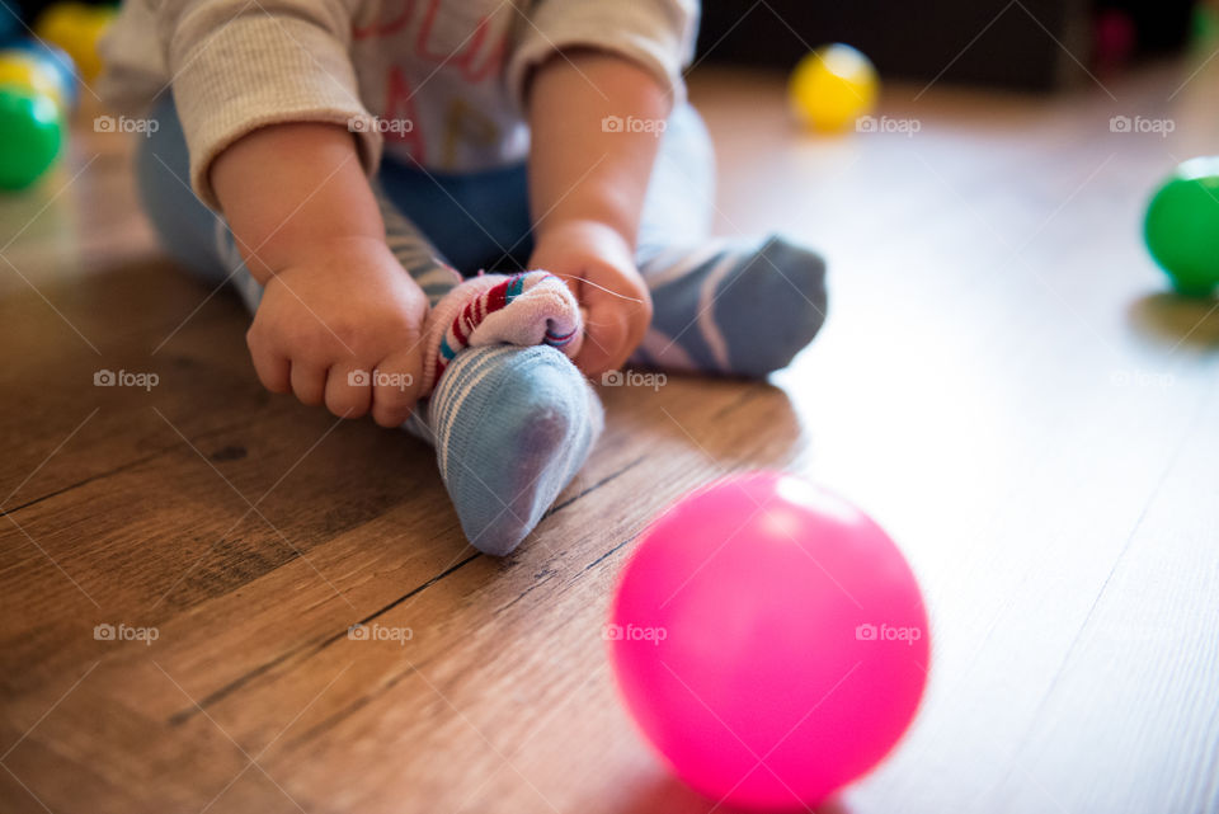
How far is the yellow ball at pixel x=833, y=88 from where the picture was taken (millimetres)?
The camera is 1053 millimetres from the yellow ball at pixel x=833, y=88.

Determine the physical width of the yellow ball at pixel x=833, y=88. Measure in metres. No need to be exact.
It's about 0.06 metres across.

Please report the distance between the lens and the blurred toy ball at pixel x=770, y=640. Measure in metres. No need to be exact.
Its depth is about 0.35 metres.

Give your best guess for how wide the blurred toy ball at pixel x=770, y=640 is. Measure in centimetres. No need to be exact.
It's about 7 centimetres across.

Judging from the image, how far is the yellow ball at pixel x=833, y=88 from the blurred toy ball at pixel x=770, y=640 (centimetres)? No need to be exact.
They're about 75 centimetres apart.

